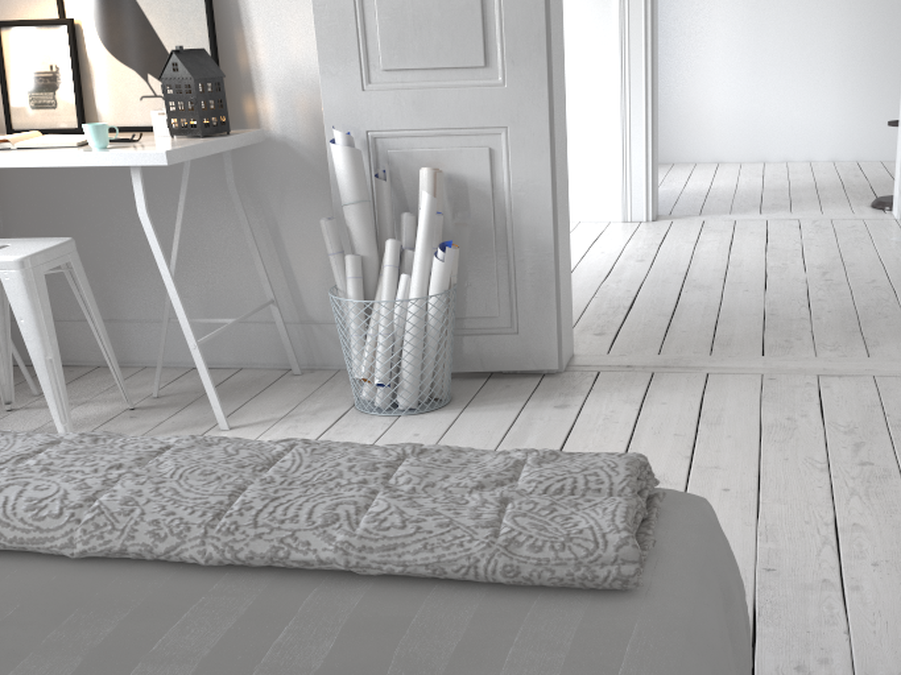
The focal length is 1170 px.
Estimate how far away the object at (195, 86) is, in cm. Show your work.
Endpoints: (195, 48), (195, 136)
True size ≈ 25.5 cm
Size in the image = 136 - 48 = 88 px
Depth = focal length * true size / size in the image = 1170 * 25.5 / 88 = 339.0 cm
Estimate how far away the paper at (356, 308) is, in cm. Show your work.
Endpoints: (350, 254), (360, 378)
True size ≈ 36.8 cm
Size in the image = sqrt((360 - 350)^2 + (378 - 254)^2) = 124 px
Depth = focal length * true size / size in the image = 1170 * 36.8 / 124 = 347.2 cm
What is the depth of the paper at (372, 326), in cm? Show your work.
Endpoints: (379, 275), (369, 387)
True size ≈ 33.3 cm
Size in the image = sqrt((379 - 369)^2 + (387 - 275)^2) = 112 px
Depth = focal length * true size / size in the image = 1170 * 33.3 / 112 = 347.9 cm
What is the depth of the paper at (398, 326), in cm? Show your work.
Endpoints: (401, 275), (384, 411)
True size ≈ 40.5 cm
Size in the image = sqrt((401 - 384)^2 + (411 - 275)^2) = 137 px
Depth = focal length * true size / size in the image = 1170 * 40.5 / 137 = 345.9 cm
